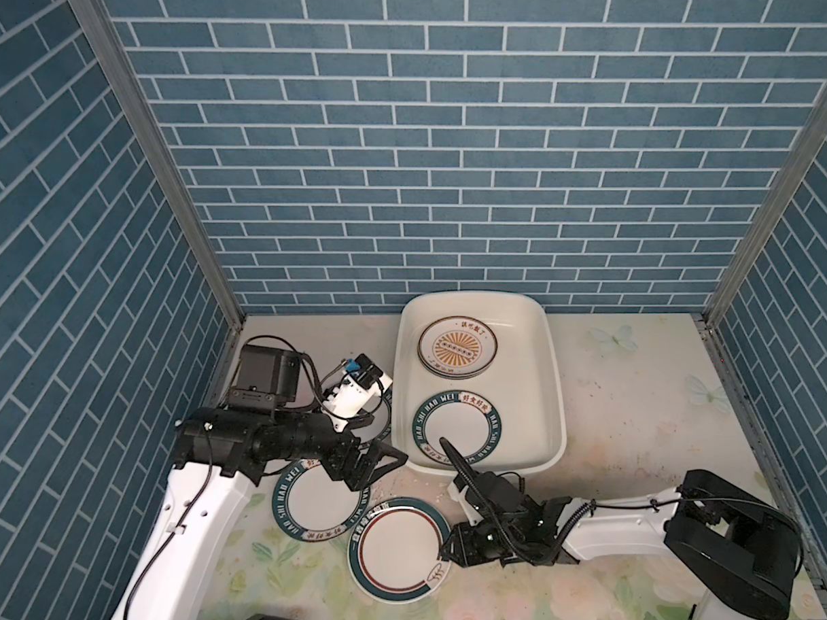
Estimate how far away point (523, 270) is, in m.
1.169
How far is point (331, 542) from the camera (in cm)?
88.1
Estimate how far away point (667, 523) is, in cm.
50.5
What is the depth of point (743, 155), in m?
0.956
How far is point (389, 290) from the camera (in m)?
1.218
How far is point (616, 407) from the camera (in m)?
1.067
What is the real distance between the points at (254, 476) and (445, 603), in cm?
46.8
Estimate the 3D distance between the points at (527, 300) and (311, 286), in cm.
51.9
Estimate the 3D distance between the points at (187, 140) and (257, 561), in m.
0.776
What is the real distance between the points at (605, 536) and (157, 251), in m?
0.923
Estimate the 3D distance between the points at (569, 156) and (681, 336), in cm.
53.6
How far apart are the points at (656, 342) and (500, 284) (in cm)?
40.3
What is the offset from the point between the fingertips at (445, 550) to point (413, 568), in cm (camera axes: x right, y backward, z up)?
-5.4, 1.9, -2.4
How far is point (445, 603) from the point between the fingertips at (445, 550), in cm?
8.4
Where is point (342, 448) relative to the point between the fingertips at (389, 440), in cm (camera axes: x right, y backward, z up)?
-4.4, 9.5, 0.6
